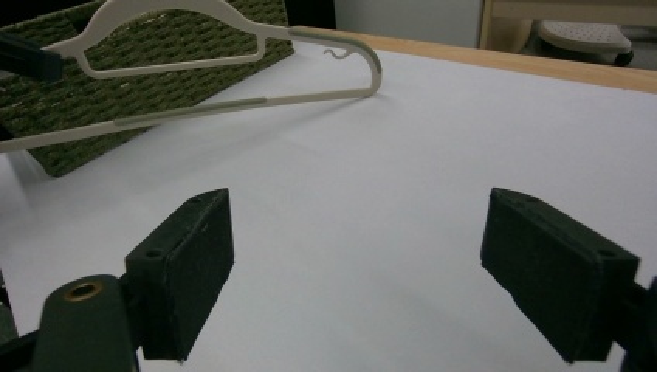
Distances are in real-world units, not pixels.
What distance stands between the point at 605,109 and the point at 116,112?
507 millimetres

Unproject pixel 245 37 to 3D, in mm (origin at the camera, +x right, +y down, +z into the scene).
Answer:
(-114, -209, 469)

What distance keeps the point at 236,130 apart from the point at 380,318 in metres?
0.272

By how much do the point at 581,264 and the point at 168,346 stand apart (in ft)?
0.282

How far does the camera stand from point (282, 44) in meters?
0.516

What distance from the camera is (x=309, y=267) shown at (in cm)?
23.0

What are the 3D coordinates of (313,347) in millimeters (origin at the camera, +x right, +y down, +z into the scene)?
(-8, 91, 189)

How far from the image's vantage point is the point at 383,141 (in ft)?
1.059

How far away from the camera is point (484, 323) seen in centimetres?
18.4

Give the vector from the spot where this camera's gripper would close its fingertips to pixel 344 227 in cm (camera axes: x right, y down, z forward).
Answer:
(0.4, 2.2, 13.9)

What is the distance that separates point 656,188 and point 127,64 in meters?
0.500

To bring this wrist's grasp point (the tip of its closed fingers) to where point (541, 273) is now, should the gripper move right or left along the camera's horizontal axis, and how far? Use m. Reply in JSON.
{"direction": "right", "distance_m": 0.042}

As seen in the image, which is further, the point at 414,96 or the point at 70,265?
the point at 414,96

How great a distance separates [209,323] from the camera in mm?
211

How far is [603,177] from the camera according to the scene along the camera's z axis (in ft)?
0.805

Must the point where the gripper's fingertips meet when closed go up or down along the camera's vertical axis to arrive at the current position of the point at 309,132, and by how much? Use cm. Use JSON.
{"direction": "up", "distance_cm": 6.6}

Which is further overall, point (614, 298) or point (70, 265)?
point (70, 265)

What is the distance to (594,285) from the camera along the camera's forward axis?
0.216 ft

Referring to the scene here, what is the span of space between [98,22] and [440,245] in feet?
1.023

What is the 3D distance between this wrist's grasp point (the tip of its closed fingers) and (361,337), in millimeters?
109

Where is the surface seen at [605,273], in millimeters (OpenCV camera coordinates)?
(54, 17, 64)

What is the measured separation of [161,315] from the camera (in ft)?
0.218

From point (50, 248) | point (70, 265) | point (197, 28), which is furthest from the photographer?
point (197, 28)

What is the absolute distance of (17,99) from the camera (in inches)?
12.94

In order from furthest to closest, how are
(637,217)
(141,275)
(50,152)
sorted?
(50,152)
(637,217)
(141,275)

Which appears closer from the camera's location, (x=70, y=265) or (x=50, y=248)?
(x=70, y=265)

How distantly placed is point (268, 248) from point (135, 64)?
294 mm
